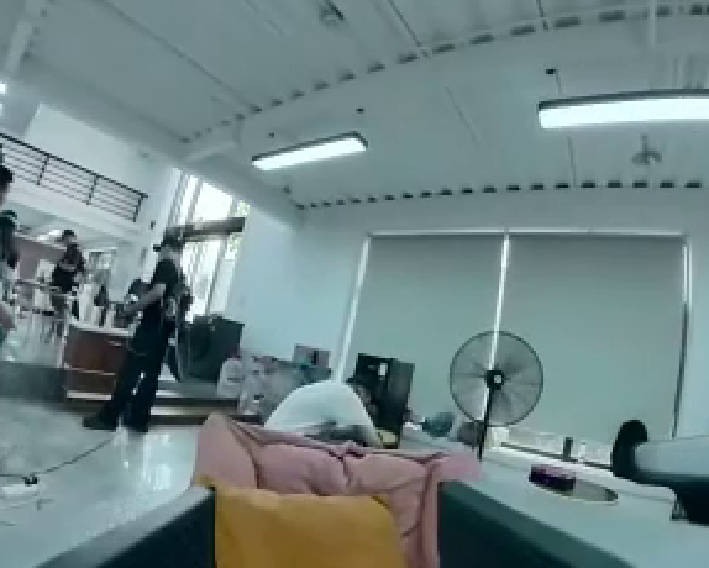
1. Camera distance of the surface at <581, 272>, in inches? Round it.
136 inches
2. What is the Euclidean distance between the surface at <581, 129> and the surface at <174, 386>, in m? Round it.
4.72 metres
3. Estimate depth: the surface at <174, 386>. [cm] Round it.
394 centimetres
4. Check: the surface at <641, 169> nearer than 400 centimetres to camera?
yes
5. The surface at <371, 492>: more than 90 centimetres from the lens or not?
no
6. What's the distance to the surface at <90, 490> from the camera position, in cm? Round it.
160 centimetres
